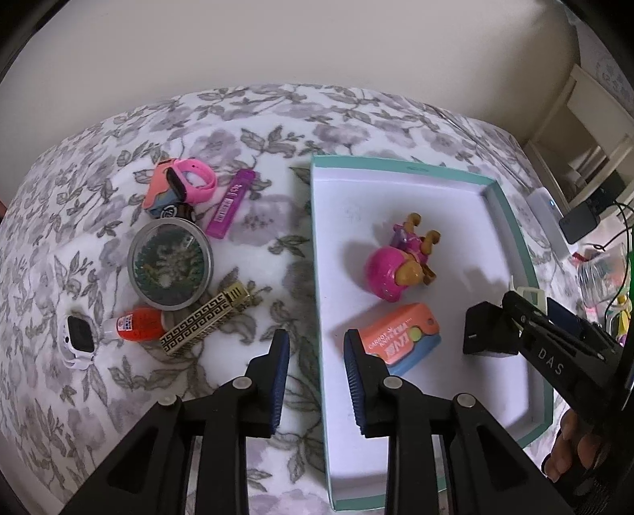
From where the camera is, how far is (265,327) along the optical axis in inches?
7.11

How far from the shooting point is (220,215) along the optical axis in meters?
0.21

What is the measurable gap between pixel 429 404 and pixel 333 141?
285 mm

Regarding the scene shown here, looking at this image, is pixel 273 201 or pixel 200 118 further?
pixel 200 118

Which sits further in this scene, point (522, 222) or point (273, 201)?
point (522, 222)

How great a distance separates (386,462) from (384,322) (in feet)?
0.37

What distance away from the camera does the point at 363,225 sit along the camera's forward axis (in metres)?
0.22

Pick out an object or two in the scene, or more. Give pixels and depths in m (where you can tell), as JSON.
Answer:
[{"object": "pink toy pup", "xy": [400, 270], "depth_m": 0.163}, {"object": "black block", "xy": [488, 331], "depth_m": 0.153}, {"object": "teal-rimmed white tray", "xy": [396, 160]}, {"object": "pink watch", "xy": [190, 182]}]

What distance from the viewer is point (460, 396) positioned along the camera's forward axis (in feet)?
0.20

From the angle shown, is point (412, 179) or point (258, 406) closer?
point (258, 406)

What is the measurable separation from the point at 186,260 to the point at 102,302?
0.417 feet

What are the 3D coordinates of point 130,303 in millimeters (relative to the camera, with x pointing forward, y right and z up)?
(177, -172, -39)

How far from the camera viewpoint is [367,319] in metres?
0.19

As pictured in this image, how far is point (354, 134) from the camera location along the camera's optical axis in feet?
0.94

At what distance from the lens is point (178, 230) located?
0.526 feet

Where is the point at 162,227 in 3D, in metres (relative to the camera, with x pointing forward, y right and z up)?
(0.157, -0.114, 0.024)

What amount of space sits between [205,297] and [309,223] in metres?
0.11

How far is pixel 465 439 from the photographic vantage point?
0.145 ft
